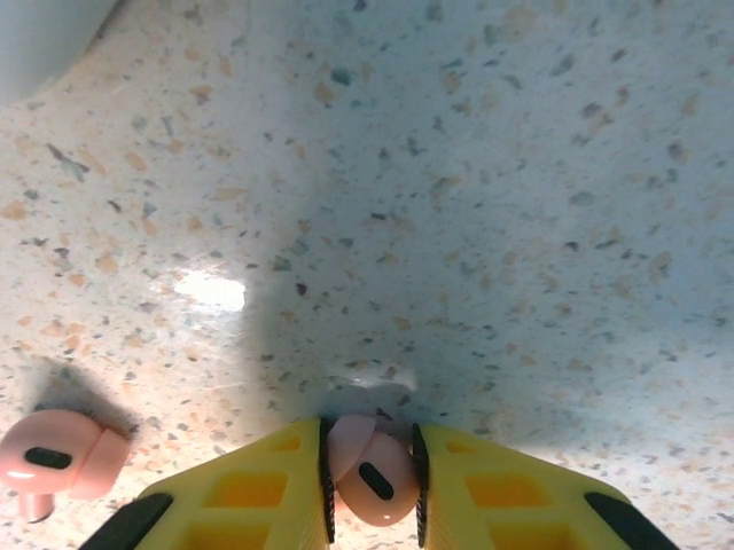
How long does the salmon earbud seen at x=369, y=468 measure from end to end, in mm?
I'd put the salmon earbud seen at x=369, y=468 at 20 millimetres.
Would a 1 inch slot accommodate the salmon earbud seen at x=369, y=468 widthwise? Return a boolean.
true
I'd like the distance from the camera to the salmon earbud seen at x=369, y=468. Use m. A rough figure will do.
It's about 0.08 metres away.
